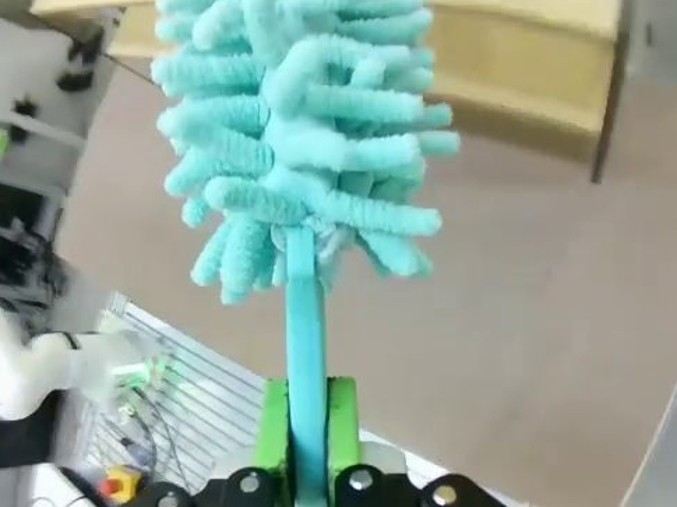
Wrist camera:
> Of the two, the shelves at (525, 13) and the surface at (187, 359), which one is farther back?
The surface at (187, 359).
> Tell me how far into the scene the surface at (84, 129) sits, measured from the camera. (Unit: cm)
242 cm.
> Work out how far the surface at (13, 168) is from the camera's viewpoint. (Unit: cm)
273 cm.
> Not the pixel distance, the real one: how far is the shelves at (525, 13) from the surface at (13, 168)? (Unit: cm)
328 cm.
